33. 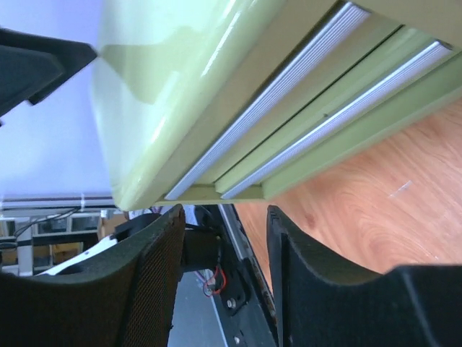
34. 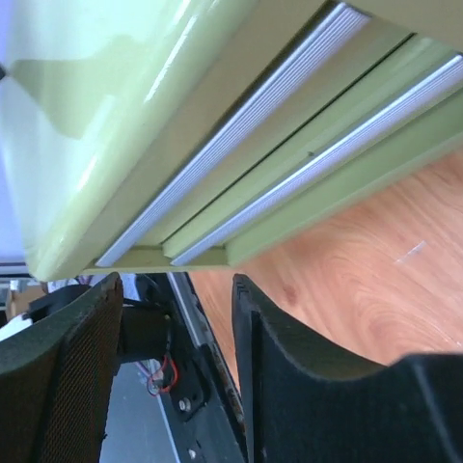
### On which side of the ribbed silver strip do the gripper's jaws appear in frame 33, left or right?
Left

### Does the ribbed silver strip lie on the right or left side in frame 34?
Right

